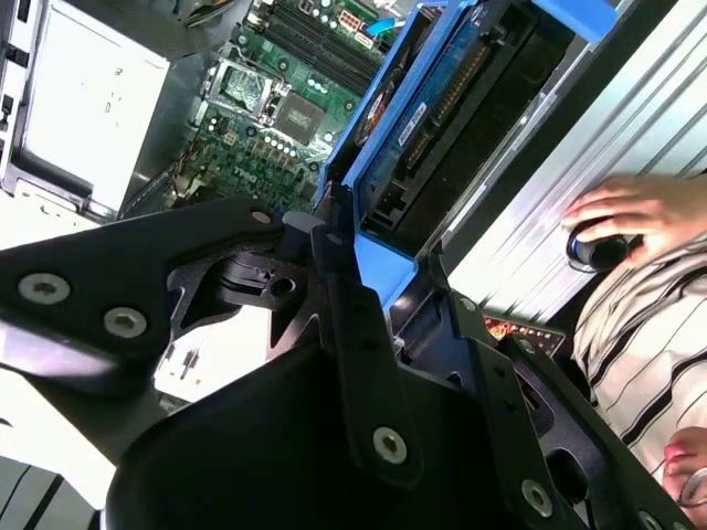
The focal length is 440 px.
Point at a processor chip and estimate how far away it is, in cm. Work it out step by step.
Location: (298, 120)
Edge pixels: (281, 109), (316, 128)
Size in pixels = √((316 − 281)² + (128 − 109)²) = 40 px
True size ≈ 4.0 cm
Distance from the camera = focal length × true size / size in pixels = 440 × 4.0 / 40 = 44.0 cm
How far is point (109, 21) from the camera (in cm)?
29.0
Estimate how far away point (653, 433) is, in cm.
63.9
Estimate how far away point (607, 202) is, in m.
0.48
